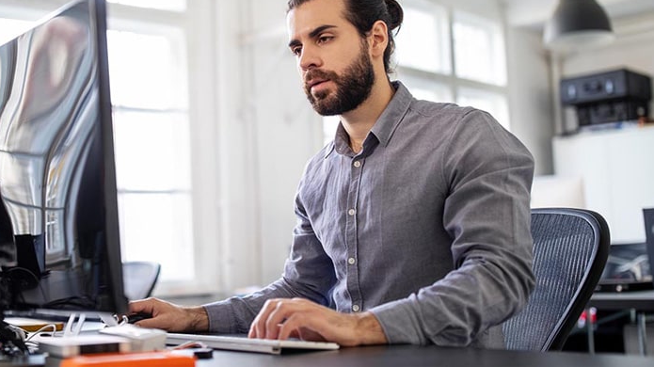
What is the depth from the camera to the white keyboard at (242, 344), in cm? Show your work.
Opposite edges: (166, 339), (336, 349)
True size parallel to the image plane: about 21.0 cm
Apparent size = sqrt((336 - 166)^2 + (349 - 339)^2) = 170 px
Focal length: about 850 px
Depth = focal length * true size / apparent size = 850 * 21.0 / 170 = 105.0 cm
